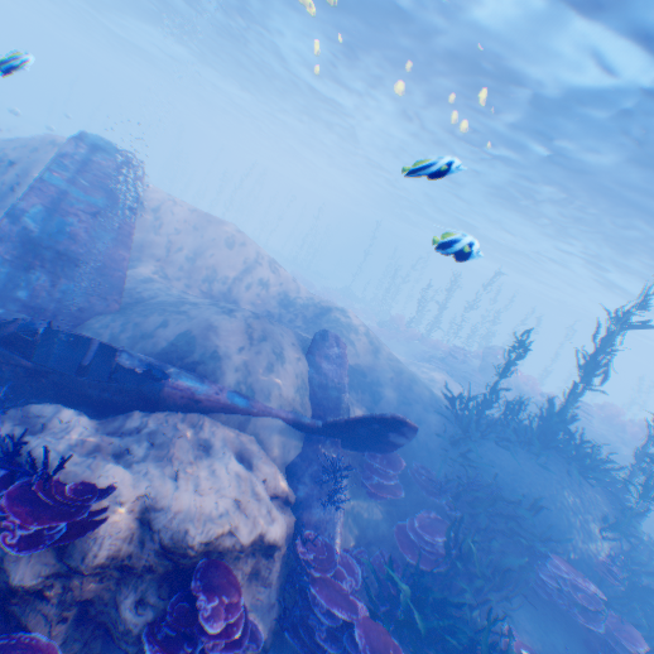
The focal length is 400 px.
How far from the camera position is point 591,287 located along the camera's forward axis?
40.4 meters

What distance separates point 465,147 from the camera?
23219mm

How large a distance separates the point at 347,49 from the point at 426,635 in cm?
2236

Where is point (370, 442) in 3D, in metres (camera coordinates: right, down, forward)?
(0.94, 2.50, 8.69)

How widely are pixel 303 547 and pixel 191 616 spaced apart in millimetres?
2336

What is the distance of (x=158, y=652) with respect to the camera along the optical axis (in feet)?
14.3

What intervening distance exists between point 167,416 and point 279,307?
6.21m

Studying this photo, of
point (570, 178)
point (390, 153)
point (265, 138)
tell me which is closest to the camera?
point (570, 178)

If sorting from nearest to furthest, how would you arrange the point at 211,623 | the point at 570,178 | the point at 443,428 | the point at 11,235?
the point at 211,623 → the point at 11,235 → the point at 443,428 → the point at 570,178

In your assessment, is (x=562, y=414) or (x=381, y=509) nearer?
(x=381, y=509)

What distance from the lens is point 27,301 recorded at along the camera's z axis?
7.81 m

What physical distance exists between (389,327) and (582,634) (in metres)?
22.3

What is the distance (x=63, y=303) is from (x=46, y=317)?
1.42ft

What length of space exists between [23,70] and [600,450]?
22.7 metres

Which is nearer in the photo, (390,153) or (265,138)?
(390,153)

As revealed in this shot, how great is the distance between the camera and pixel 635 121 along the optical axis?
44.9 feet

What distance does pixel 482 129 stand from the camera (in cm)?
2000

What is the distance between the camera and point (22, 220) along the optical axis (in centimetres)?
849

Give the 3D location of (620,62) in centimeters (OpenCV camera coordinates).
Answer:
(845, -760, 1160)

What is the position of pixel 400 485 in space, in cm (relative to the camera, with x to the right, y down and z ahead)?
(179, 385, 975)

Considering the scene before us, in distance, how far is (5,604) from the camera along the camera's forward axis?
4.21m

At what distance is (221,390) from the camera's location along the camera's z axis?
739 centimetres

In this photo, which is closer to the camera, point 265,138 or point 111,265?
point 111,265
